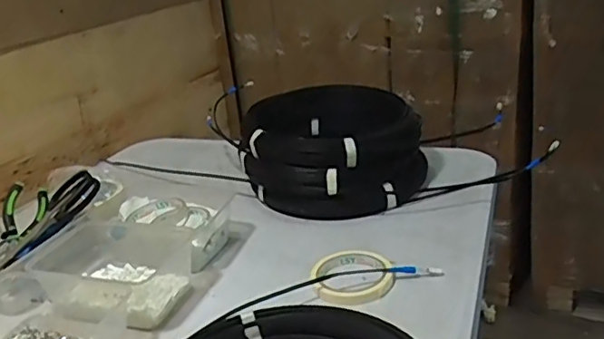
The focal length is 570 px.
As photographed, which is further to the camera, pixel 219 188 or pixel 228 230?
pixel 219 188

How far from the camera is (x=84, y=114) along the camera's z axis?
1248mm

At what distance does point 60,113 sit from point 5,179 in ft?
0.608

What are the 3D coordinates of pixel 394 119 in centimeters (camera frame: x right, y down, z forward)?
(14.4, -7.9, 89.3)

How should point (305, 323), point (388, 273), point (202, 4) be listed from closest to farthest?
1. point (305, 323)
2. point (388, 273)
3. point (202, 4)

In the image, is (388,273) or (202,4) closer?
(388,273)

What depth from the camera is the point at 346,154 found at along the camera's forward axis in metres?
0.776

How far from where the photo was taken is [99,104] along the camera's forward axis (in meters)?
1.284

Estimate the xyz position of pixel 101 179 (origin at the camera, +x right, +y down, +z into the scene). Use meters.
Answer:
(-0.308, 0.015, 0.871)

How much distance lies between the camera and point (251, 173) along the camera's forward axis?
2.791 feet

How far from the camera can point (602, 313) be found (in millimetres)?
1594

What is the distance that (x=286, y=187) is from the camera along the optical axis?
32.34 inches

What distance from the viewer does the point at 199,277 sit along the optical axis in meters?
0.718

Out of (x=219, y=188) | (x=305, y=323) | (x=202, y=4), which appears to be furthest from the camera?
(x=202, y=4)

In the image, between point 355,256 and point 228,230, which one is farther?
point 228,230

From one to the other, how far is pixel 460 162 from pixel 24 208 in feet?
2.251

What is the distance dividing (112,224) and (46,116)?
20.45 inches

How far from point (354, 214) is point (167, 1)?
1.081m

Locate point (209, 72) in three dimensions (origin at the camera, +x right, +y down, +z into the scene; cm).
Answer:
(-27.9, -29.0, 170.9)

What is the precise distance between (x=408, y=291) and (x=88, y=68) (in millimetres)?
912

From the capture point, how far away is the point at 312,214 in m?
0.827

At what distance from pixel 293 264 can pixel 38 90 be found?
70.6 centimetres

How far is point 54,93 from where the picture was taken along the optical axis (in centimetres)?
116.3
